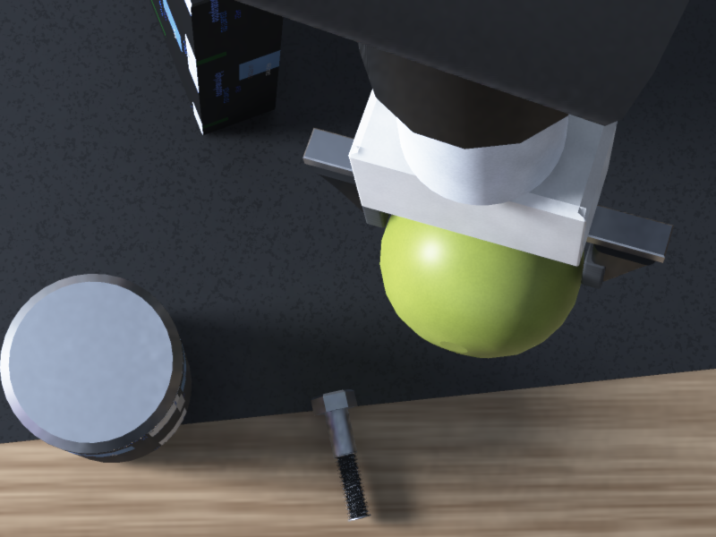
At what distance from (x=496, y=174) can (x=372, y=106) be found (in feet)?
0.181

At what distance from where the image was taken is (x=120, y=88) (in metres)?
0.687

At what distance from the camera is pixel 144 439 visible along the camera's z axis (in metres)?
0.569

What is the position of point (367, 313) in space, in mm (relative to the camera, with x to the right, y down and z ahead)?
(5, 23, 677)

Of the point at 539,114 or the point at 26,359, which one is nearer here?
the point at 539,114

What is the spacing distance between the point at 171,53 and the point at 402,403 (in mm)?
211

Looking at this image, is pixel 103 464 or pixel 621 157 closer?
pixel 103 464

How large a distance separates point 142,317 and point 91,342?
2.3 cm

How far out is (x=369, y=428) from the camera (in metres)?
0.668

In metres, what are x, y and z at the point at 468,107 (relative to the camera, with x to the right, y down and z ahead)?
(0.025, -0.037, 0.310)

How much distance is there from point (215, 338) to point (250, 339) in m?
0.017

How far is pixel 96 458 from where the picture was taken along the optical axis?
1.978 ft

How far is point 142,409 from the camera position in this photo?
0.551m

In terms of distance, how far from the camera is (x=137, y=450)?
1.968 feet

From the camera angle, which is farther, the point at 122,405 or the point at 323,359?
the point at 323,359

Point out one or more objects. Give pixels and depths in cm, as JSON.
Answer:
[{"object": "bolt", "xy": [344, 446], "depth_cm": 65.0}]

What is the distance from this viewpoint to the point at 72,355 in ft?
1.812

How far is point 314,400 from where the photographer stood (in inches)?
25.80
